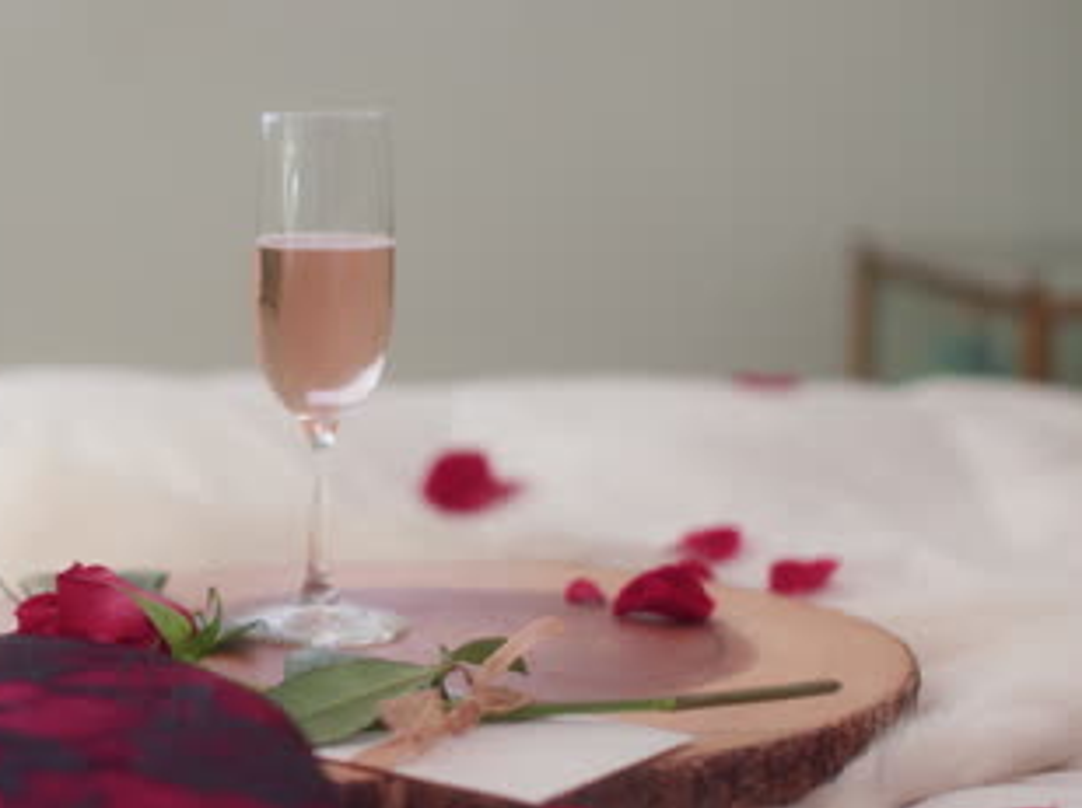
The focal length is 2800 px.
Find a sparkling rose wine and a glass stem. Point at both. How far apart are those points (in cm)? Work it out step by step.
Sparkling rose wine: pixel (323, 316), depth: about 118.4 cm
Glass stem: pixel (320, 515), depth: about 120.5 cm
Gap in the image plane: about 8.5 cm
Depth gap = 120.5 - 118.4 = 2.1 cm
Total distance = sqrt(gap in the image plane^2 + depth gap^2) = sqrt(8.5^2 + 2.1^2) = 8.8 cm
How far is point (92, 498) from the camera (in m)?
1.405
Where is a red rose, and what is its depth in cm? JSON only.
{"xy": [92, 610], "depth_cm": 106.4}
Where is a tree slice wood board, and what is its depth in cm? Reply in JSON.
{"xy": [611, 666], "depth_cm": 112.0}
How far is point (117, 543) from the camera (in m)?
1.375
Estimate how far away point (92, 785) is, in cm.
80.8
